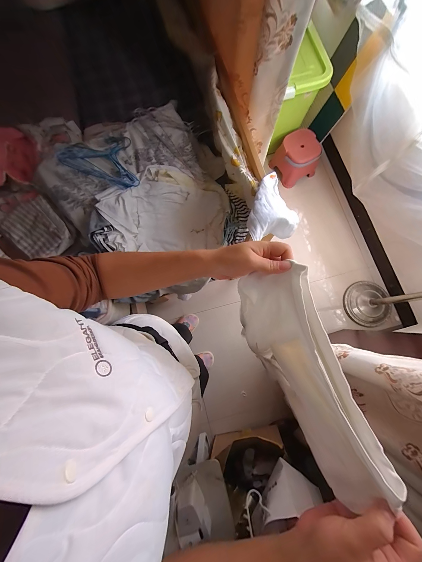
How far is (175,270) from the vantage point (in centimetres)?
32.3

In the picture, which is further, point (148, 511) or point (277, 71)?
point (277, 71)

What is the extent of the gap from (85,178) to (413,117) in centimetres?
139.2

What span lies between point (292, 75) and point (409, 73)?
0.534m

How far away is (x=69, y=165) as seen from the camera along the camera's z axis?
2.554ft

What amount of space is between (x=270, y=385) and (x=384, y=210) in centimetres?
118.5

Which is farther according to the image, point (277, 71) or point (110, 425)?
point (277, 71)

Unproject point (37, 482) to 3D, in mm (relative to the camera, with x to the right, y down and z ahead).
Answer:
(-101, 118, 123)

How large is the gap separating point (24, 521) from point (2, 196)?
115.2cm

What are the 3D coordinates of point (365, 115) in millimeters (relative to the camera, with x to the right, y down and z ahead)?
(832, -892, 1135)

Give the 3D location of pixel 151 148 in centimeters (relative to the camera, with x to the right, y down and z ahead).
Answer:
(-23.7, -53.0, 83.9)

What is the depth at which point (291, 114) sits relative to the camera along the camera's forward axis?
3.928ft

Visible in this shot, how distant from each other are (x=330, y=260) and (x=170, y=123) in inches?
55.39

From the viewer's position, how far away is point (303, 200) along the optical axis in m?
1.624

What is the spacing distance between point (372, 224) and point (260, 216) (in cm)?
112.7

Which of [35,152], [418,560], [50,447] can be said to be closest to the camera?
[50,447]

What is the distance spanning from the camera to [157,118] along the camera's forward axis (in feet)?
2.857

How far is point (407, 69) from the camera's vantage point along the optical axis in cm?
90.8

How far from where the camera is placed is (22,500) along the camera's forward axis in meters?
0.113

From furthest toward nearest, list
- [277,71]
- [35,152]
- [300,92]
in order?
1. [300,92]
2. [35,152]
3. [277,71]

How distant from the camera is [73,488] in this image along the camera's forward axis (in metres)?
0.138

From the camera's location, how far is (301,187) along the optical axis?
158.4 centimetres

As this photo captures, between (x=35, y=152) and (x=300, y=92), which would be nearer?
(x=35, y=152)
